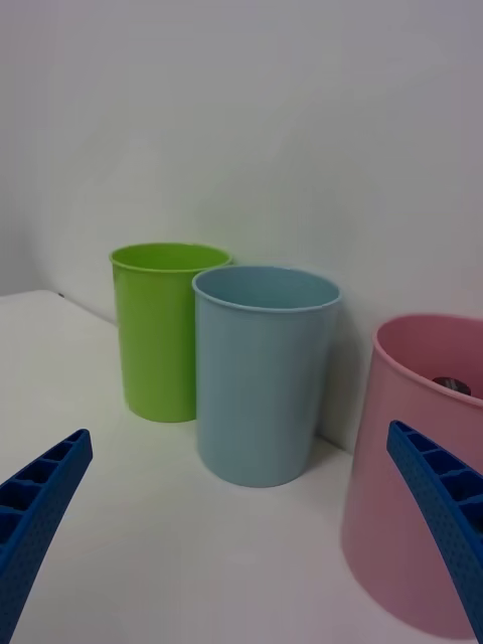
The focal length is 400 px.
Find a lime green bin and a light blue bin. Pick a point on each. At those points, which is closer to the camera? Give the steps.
Lime green bin: pixel (155, 298), depth ≈ 47.3 cm
Light blue bin: pixel (262, 352), depth ≈ 38.0 cm
Comparison: 38.0 < 47.3
Closer to the camera: light blue bin
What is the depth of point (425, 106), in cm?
36.4
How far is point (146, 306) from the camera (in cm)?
48.0
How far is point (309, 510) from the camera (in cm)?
42.7
